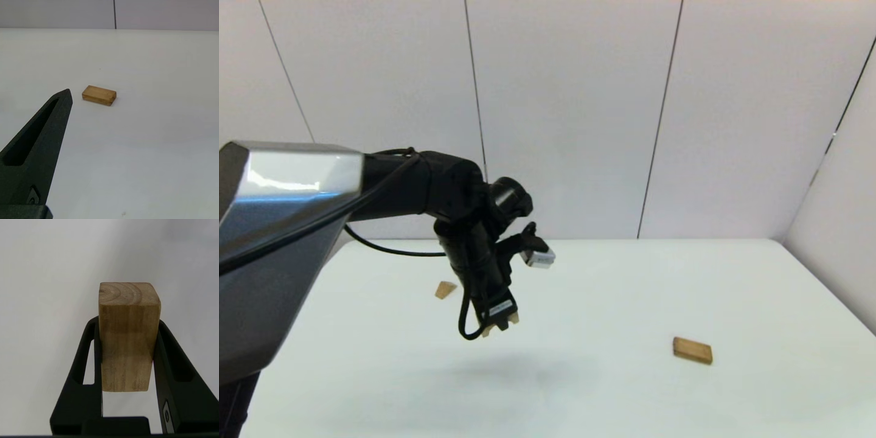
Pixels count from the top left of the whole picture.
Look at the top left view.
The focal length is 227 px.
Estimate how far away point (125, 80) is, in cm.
46.6
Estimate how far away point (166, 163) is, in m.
0.308
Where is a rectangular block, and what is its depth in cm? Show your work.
Location: (98, 94)
Opposite edges: (83, 91), (115, 99)
Size in the image = sqrt((115 - 83)^2 + (99 - 91)^2) = 33 px
Physical size ≈ 6.0 cm
Depth = focal length * physical size / size in the image = 227 * 6.0 / 33 = 41.3 cm
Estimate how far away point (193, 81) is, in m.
0.464
